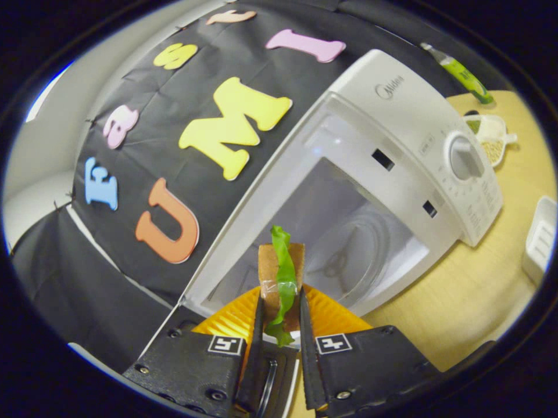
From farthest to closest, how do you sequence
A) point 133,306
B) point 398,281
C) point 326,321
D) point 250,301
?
point 133,306 > point 398,281 > point 250,301 > point 326,321

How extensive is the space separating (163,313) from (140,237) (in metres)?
0.407

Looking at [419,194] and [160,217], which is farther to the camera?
[160,217]

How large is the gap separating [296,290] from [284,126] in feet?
1.615

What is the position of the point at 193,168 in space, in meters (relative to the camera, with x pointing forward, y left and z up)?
(0.559, 0.286, 0.157)

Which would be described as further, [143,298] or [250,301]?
[143,298]

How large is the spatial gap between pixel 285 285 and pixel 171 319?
23.7cm

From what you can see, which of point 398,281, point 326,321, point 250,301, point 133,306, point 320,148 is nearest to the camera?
point 326,321

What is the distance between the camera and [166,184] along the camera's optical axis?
0.584 meters

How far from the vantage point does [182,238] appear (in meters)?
0.617

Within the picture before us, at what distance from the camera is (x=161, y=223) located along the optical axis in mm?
614

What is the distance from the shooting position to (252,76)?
441mm

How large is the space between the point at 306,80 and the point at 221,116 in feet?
0.969

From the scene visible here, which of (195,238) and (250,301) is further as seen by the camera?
(195,238)

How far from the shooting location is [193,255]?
63.0cm

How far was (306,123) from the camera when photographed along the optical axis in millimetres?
130

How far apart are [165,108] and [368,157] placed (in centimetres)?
73.6

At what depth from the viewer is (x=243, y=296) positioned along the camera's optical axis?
0.392ft

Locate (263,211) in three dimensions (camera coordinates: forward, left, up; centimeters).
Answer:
(18.1, 1.5, -0.3)

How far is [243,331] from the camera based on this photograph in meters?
0.076

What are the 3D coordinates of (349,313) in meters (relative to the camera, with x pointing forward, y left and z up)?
(0.091, -0.043, -0.072)

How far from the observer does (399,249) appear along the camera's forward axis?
0.210 metres

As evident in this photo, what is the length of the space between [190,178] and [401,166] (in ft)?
1.978
